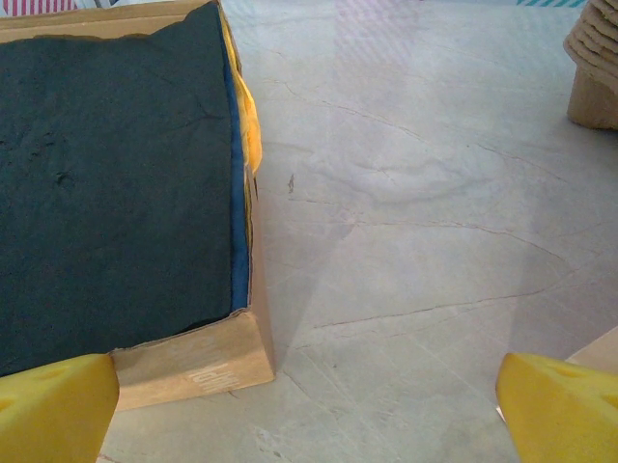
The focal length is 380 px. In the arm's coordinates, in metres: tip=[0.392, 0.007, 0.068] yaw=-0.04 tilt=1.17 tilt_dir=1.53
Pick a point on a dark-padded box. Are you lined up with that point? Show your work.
Dark-padded box: pixel (117, 174)
Going straight down, the gripper lands at: (306, 429)
Offset right in the image: about -0.074 m
Offset up in the image: about 0.082 m
Image right, in the arm's axes = (cos(yaw), sin(yaw)) = (cos(-0.04), sin(-0.04)) = (0.999, -0.040)
Image up, in the arm's axes = (-sin(yaw), cos(yaw)) = (0.040, 0.999)
Move = offset right * image right + offset up * image up = -0.074 * (0.999, -0.040) + 0.082 * (0.040, 0.999) = (-0.071, 0.085) m
Target = tip + move = (0.392, 0.007) + (-0.071, 0.085) = (0.321, 0.092) m
Distance to move = sqrt((-0.071)^2 + 0.085^2) = 0.111 m
Lined up (within 0.02 m)? 0.111 >= 0.02, so no
